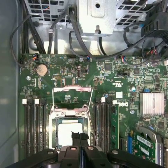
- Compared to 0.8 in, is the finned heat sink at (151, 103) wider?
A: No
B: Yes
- B: Yes
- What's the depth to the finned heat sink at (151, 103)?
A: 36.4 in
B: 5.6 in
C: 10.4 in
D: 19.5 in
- C: 10.4 in
